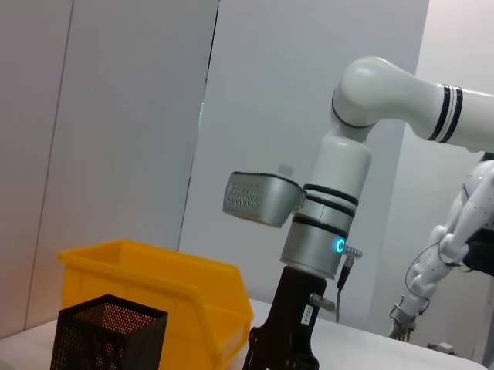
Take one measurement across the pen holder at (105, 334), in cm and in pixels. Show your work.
Physical size ≈ 9.6 cm
Edges: (55, 332), (165, 332)
Size in the image = 165 − 55 = 110 px
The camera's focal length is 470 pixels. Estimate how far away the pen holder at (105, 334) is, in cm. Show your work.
Distance = focal length × physical size ÷ size in the image = 470 × 9.6 ÷ 110 = 41.0 cm
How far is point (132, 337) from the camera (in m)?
0.390
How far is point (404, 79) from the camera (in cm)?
47.0
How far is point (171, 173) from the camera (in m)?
0.897
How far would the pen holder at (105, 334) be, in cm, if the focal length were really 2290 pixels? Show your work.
Distance = focal length × physical size ÷ size in the image = 2290 × 9.6 ÷ 110 = 199.9 cm
